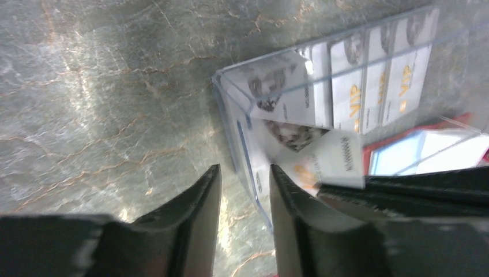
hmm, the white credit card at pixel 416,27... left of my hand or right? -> Right, that's it.
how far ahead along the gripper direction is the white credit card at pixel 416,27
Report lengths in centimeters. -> 12.1 centimeters in the pointing direction.
